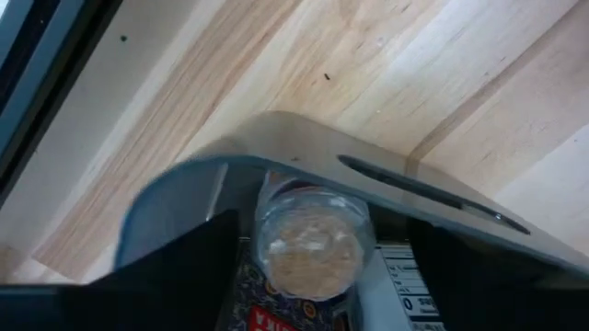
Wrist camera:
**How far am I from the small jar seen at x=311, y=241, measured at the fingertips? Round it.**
0.03 m

